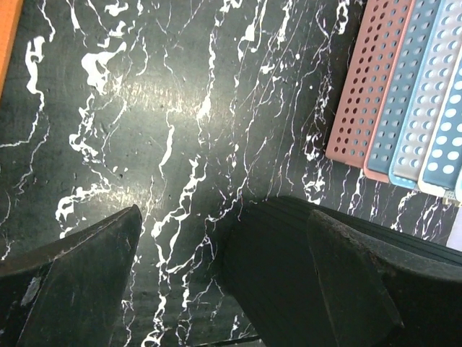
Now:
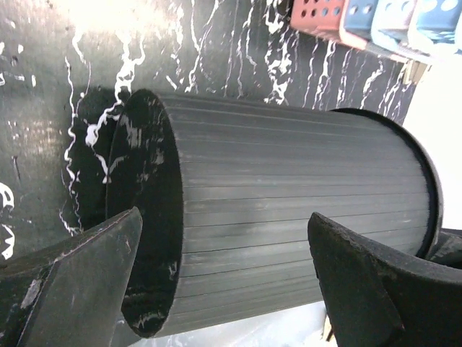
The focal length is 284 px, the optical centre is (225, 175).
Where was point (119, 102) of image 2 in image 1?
[181, 207]
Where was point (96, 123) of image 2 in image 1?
[161, 221]
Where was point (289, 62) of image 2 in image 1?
[323, 183]
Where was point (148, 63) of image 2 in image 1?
[207, 181]
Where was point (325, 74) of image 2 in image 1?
[357, 193]
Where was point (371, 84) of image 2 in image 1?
[406, 203]
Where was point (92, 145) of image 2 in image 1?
[155, 237]
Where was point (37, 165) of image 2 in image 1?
hidden
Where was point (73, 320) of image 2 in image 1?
on the gripper
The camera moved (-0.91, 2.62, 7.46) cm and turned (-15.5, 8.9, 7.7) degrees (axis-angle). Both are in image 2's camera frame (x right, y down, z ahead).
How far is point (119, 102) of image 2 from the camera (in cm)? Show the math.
Match in image 1: (181, 207)
Lens distortion: small
Without the rotation = (181, 207) rotated by (15.5, -8.9, -7.7) degrees = (134, 138)
Parallax in y = 138 - 102 = 36 px
Pixels from centre = 138 - 175 = -37 px
Depth = (focal length × move down - pixels from centre × move ahead) / parallax = (284 × 2.62 - (-37) × 7.46) / 36 = (744.08 - (-276.02)) / 36 = 1020.1 / 36 = 28.3 cm
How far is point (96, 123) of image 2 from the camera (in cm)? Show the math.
Match in image 1: (161, 221)
Lens distortion: small
Without the rotation = (161, 221) rotated by (15.5, -8.9, -7.7) degrees = (115, 156)
Parallax in y = 156 - 123 = 33 px
Pixels from centre = 156 - 175 = -19 px
Depth = (focal length × move down - pixels from centre × move ahead) / parallax = (284 × 2.62 - (-19) × 7.46) / 33 = (744.08 - (-141.74)) / 33 = 885.82 / 33 = 26.8 cm
